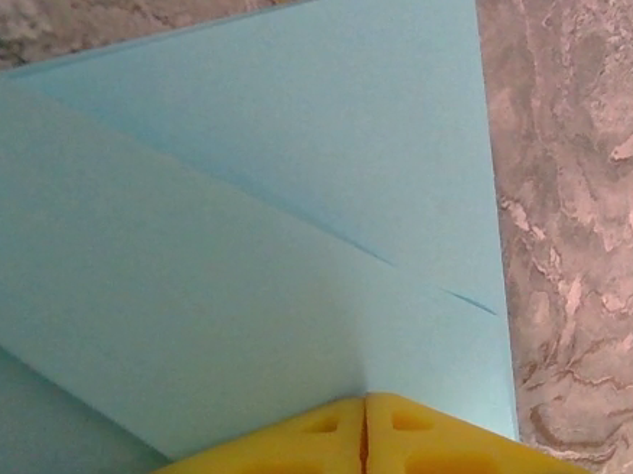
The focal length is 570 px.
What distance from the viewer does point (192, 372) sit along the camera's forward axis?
0.241ft

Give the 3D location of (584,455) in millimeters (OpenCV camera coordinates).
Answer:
(71, 58, 148)

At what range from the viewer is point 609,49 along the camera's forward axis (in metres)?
0.113

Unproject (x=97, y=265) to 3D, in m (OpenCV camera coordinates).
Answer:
(-0.024, 0.003, 0.064)

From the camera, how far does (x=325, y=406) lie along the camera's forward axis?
0.085 m

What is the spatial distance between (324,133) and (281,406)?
39 mm

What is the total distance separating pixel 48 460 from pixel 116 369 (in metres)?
0.012

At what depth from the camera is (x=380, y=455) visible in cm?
6.9

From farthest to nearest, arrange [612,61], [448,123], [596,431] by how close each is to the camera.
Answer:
[596,431] → [612,61] → [448,123]

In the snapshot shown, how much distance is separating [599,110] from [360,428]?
3.32 inches

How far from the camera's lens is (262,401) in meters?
0.081

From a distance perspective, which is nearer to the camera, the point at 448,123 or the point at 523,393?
the point at 448,123

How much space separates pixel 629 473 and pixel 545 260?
0.097 m

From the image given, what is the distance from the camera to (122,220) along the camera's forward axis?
64 millimetres

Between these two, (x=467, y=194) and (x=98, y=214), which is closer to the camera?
(x=98, y=214)

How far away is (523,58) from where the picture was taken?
0.322 feet

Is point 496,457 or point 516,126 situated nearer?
point 496,457

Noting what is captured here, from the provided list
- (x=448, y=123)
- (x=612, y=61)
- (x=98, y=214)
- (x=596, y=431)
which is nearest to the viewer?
(x=98, y=214)

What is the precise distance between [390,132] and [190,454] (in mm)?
52

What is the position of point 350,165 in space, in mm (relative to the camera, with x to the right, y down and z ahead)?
(5, -10, 81)

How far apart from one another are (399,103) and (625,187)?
0.077 m

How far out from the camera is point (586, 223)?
0.401 ft

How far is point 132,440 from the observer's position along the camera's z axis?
72 mm
